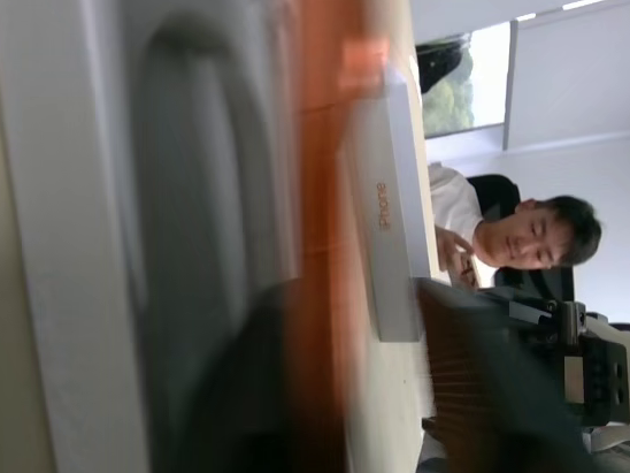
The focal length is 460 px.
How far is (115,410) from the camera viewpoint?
0.233ft

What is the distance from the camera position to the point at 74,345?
70 mm

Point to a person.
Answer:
[523, 233]

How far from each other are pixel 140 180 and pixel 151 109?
0.015 m

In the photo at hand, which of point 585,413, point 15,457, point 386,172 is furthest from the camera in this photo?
point 386,172

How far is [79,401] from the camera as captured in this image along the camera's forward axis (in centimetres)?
7.0

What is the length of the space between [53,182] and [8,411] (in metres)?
0.035

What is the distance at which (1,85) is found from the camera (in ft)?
0.221

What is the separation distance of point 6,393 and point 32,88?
0.153ft

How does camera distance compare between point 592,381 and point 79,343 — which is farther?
point 592,381

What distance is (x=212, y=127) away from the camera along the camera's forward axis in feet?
0.349

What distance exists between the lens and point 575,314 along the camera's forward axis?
0.683 ft

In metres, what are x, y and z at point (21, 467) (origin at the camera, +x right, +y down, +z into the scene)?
(-0.043, 0.034, 0.065)

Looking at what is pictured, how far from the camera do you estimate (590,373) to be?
20.1 centimetres

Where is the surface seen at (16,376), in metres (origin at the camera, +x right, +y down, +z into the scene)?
(-0.044, 0.021, 0.066)

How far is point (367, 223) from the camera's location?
0.305 meters

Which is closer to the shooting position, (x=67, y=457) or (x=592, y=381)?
(x=67, y=457)
